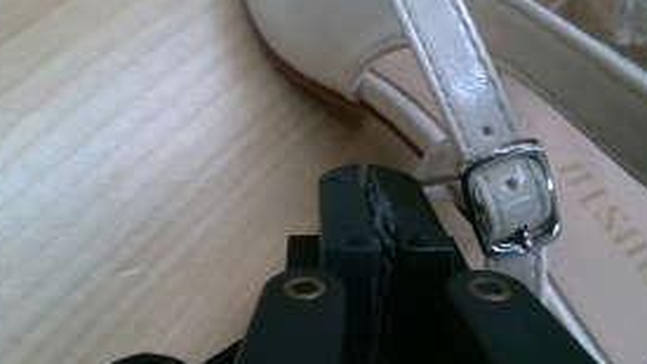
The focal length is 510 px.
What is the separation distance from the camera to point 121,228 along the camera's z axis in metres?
0.117

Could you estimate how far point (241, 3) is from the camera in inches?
6.02

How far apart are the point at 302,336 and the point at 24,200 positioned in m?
0.080

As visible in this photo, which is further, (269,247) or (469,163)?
(269,247)

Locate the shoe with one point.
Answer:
(568, 97)

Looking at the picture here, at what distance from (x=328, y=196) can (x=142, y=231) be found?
50 millimetres

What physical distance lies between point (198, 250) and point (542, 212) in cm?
7.7

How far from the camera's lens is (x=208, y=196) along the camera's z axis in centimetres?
12.9

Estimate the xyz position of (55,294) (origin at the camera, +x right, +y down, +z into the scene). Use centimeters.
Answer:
(-5.7, 2.4, 10.7)

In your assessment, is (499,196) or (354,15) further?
(354,15)

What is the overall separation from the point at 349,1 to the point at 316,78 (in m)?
0.025

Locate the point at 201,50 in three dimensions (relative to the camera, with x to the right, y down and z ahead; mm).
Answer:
(-34, -36, 142)

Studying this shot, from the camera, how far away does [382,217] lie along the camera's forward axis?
0.091 meters

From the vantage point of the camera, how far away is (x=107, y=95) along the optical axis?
0.126 metres

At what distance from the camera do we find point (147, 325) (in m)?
0.113

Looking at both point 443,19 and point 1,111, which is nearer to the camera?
point 443,19

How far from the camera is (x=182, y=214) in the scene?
0.124 meters

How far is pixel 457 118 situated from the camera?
8.7 centimetres
